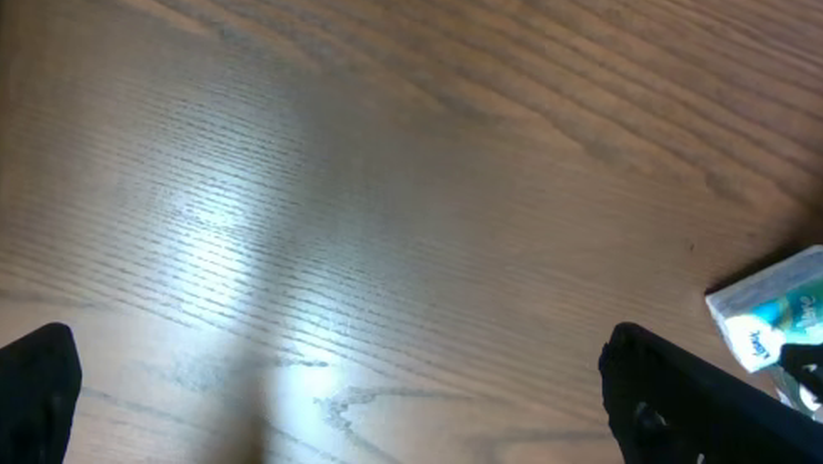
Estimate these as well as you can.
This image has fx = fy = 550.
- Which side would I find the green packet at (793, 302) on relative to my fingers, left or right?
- right
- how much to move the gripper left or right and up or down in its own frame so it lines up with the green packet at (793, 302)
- right by 28 centimeters, then down by 15 centimeters
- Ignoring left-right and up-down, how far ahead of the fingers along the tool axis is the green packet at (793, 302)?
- ~19 centimeters
